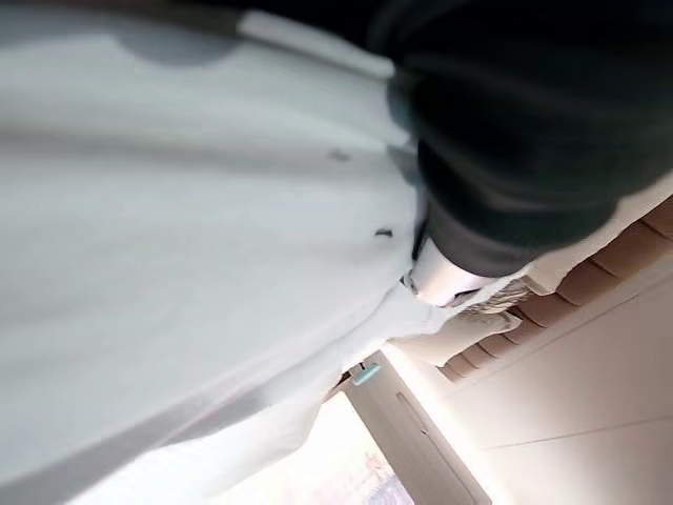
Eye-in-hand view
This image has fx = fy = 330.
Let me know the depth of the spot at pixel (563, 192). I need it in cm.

9.5

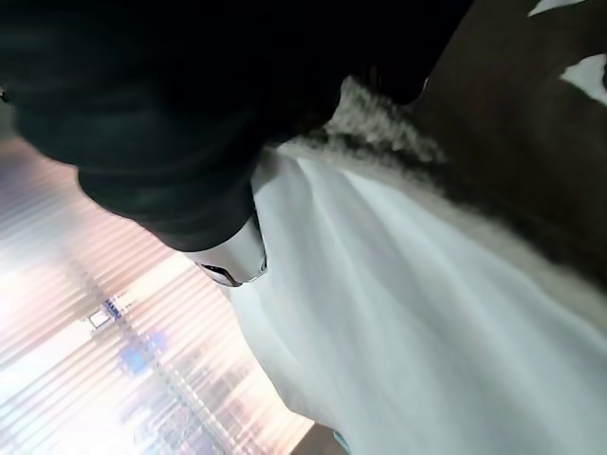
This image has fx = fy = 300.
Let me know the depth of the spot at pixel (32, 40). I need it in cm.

9.7

